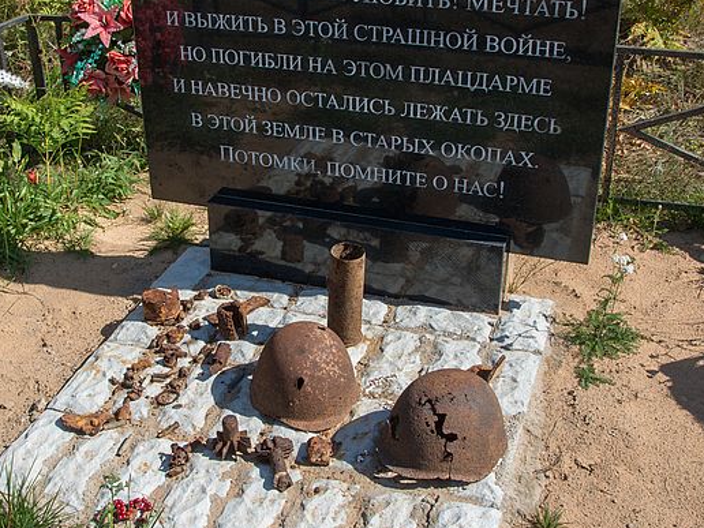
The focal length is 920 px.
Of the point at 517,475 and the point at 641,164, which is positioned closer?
the point at 517,475

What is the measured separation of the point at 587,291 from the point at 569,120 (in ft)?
4.27

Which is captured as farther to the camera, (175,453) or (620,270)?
(620,270)

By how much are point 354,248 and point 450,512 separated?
52.5 inches

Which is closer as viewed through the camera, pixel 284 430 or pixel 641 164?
pixel 284 430

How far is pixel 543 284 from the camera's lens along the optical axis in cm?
519

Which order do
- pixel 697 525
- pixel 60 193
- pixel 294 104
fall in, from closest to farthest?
1. pixel 697 525
2. pixel 294 104
3. pixel 60 193

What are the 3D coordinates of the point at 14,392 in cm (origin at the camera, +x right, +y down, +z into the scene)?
(-160, 61, 426)

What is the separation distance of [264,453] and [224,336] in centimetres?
92

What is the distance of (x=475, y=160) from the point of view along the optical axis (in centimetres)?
440

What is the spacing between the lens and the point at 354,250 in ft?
14.1

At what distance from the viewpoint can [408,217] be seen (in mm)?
4672

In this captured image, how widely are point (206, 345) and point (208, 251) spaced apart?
3.37ft

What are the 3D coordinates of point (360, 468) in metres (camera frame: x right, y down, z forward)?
(0.03, 0.82, 3.71)

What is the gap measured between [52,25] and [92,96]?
198 cm

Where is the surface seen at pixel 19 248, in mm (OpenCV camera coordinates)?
(-1962, -89, 5314)

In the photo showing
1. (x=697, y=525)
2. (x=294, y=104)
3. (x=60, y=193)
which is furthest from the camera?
(x=60, y=193)

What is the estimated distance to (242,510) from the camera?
3.50 m

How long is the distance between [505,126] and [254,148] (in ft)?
4.26

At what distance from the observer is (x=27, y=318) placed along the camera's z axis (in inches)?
189

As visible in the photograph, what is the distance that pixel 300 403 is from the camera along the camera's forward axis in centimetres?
382

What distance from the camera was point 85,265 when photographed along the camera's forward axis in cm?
531

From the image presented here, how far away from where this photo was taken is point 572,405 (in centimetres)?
423
